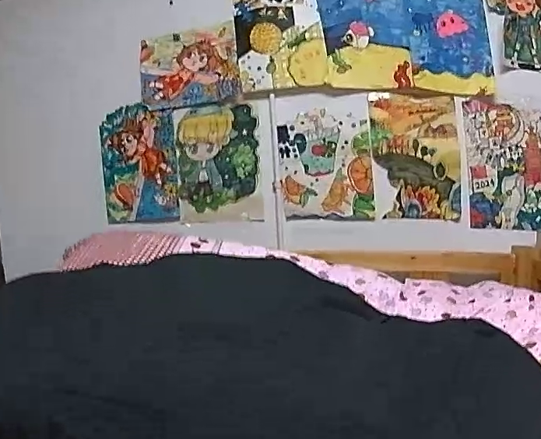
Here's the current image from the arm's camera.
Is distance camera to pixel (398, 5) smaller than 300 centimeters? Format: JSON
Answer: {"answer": true}
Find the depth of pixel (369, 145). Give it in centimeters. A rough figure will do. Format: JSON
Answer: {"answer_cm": 133}
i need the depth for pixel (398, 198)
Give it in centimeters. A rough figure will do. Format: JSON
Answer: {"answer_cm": 132}
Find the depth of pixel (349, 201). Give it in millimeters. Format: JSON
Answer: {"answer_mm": 1345}
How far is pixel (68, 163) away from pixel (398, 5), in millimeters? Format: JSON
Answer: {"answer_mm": 1124}
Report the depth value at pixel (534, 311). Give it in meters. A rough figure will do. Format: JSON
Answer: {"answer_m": 0.66}
